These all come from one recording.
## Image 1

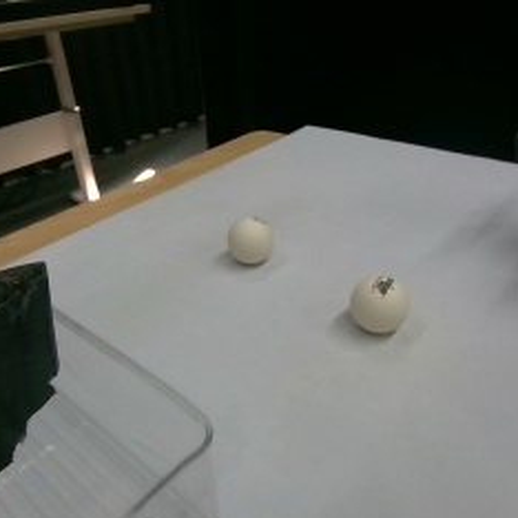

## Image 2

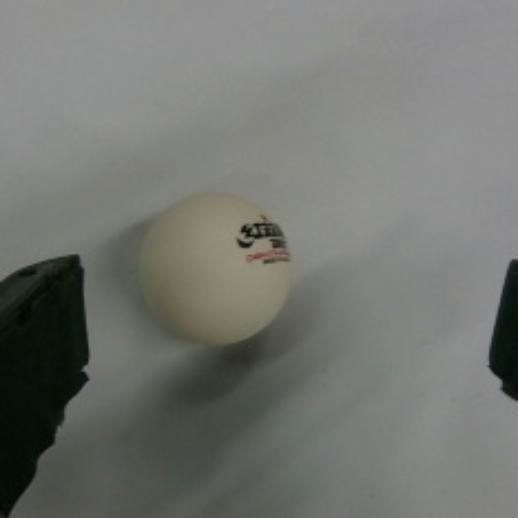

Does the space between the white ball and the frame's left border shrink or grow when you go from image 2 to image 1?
grow
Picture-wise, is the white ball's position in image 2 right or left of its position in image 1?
left
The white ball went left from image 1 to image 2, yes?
yes
